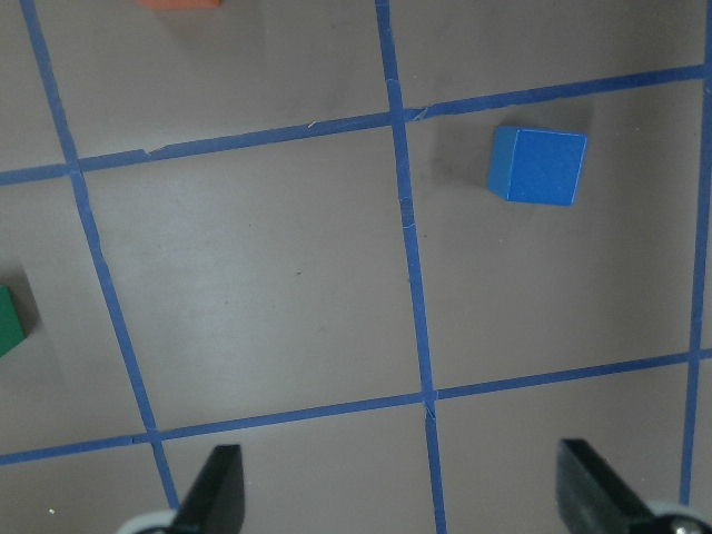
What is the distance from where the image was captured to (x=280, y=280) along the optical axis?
1.376 ft

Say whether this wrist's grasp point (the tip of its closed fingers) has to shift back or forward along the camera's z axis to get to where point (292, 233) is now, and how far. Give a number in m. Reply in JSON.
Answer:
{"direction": "forward", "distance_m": 0.248}

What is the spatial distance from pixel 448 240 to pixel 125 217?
25.4 centimetres

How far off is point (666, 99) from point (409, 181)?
0.20 m

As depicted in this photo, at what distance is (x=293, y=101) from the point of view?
14.93 inches

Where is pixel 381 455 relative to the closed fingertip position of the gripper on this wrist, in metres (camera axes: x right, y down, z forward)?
(0.009, 0.115, 0.313)

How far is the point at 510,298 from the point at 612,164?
131 millimetres

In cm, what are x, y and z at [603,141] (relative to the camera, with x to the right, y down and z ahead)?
(18.8, -9.6, 39.6)

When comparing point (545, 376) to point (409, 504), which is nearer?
point (545, 376)

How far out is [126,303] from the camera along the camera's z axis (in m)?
0.42

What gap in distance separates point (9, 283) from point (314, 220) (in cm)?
24.9

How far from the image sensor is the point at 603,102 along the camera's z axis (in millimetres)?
387

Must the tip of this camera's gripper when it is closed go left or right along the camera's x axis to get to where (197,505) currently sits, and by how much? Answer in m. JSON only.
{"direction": "left", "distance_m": 0.047}

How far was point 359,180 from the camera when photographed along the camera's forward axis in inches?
15.67

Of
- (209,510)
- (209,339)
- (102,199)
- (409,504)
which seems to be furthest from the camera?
(409,504)

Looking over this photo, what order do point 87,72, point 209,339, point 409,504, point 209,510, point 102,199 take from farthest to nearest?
point 409,504
point 209,339
point 102,199
point 87,72
point 209,510

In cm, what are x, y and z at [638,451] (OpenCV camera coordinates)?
(26.2, 17.2, 48.3)

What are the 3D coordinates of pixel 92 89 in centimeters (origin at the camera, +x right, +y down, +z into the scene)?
(-19.1, -12.8, 37.1)

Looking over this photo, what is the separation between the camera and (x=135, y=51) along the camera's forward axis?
365 mm

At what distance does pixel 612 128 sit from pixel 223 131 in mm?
294

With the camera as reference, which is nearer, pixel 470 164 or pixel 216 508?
pixel 216 508

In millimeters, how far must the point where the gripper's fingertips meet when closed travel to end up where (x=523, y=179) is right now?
247

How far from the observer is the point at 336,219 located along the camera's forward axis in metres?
0.41

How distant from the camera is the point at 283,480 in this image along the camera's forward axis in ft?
1.56

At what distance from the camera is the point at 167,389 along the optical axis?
44.5 cm

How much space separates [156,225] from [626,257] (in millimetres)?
379
